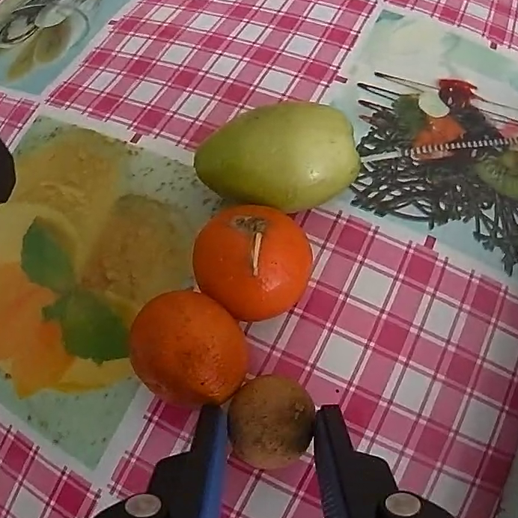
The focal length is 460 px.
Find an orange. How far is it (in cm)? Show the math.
Position in the image: (252, 257)
Edge pixels: (206, 224), (300, 297)
Size in the image = √((300 − 206)² + (297 − 224)²) = 119 px
True size ≈ 3.5 cm
Depth = focal length × true size / size in the image = 460 × 3.5 / 119 = 13.5 cm
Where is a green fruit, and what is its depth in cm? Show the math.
Position in the image: (290, 156)
Edge pixels: (200, 177), (353, 141)
Size in the image = √((353 − 200)² + (177 − 141)²) = 157 px
True size ≈ 5.0 cm
Depth = focal length × true size / size in the image = 460 × 5.0 / 157 = 14.6 cm
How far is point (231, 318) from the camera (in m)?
0.125
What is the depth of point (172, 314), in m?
0.121
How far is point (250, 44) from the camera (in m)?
0.190
